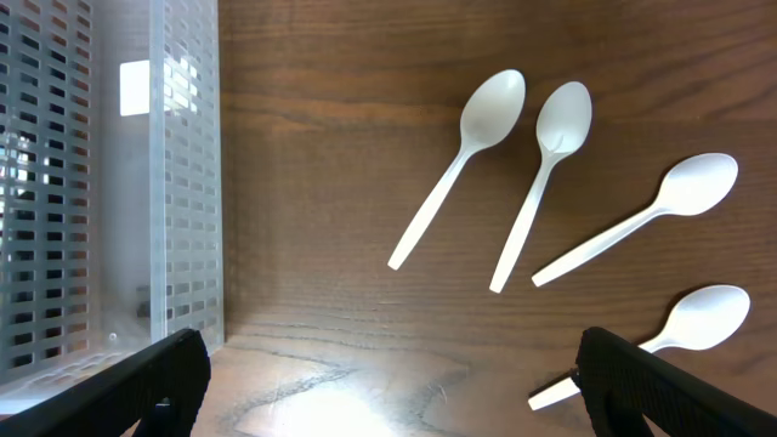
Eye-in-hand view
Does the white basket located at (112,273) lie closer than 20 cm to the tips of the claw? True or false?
false
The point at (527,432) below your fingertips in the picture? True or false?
true
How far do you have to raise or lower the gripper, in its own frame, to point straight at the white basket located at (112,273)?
down 9.5 cm
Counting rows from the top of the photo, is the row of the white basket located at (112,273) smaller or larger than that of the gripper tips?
smaller
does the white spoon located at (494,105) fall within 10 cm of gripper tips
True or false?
false
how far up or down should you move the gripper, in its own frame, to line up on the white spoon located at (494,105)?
up 2.6 cm
